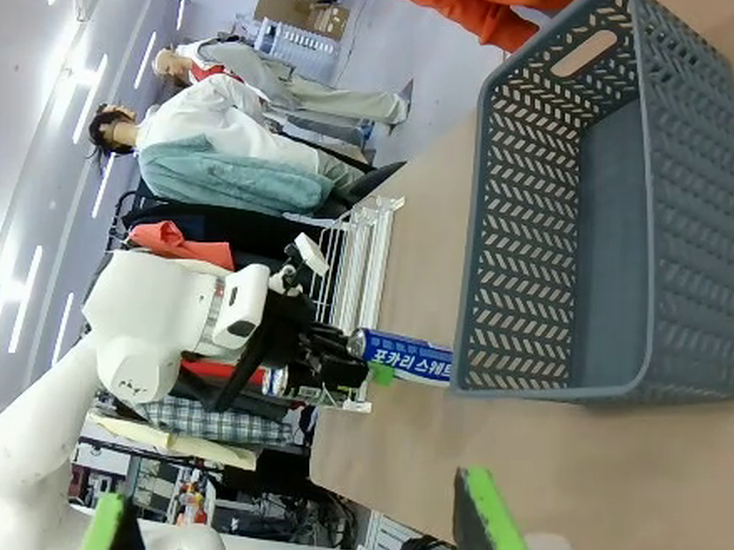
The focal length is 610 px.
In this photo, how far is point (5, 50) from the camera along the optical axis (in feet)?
9.302

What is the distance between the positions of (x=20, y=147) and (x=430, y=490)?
12.027 feet

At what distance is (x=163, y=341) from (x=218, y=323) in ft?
0.202

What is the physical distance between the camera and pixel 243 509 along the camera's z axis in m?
3.326

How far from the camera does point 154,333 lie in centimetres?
60.1

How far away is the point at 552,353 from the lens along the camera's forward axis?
1.743ft

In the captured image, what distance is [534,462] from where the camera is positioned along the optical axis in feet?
1.797

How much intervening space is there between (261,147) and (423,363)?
1.776m

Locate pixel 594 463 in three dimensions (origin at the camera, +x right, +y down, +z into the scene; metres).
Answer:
(0.194, 0.157, 0.471)

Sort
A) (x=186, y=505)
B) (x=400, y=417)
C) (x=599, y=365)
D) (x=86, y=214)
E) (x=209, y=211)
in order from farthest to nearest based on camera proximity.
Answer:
(x=86, y=214) > (x=186, y=505) > (x=209, y=211) > (x=400, y=417) > (x=599, y=365)

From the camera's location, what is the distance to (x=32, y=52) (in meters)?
3.184

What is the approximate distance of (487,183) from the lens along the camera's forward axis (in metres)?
0.529

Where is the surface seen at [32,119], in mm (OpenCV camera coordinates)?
(-2158, -1032, 3436)

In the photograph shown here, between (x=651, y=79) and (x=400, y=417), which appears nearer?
(x=651, y=79)

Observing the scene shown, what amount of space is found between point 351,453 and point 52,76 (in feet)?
12.172

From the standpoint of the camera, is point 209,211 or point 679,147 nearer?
point 679,147

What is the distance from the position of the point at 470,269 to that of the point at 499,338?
6.4 centimetres

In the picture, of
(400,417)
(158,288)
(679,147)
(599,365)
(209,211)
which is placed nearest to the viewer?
(679,147)

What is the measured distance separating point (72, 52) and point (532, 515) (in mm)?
4332

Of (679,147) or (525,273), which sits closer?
(679,147)

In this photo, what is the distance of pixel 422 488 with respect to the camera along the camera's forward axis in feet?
2.371

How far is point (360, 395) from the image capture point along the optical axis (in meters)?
0.996

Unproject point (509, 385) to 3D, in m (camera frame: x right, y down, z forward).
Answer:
(0.123, 0.094, 0.505)
